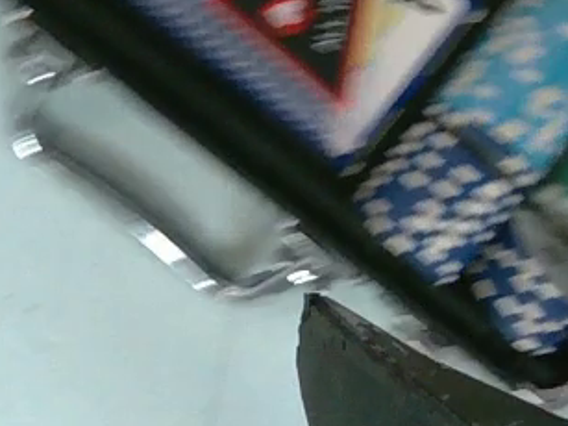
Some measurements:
The camera's distance to the point at [197, 325] is greater than its distance to the point at [121, 2] by 2.1 inches.
Between the silver handle at [154, 173] and the point at [389, 263], the distance is 3.2 inches.
A string stretched from the point at [43, 256] to the point at [63, 206] would measure 0.7 inches.
The distance between the camera and the point at [43, 256] comes out to 10.5 inches.
Relative to the camera, the point at [554, 254] sits at a depth of 10.7 inches.
The distance between the lens and the silver handle at [154, 173] is 10.7 inches.
Relative to the camera, the point at [389, 263] sits at a depth of 10.1 inches.
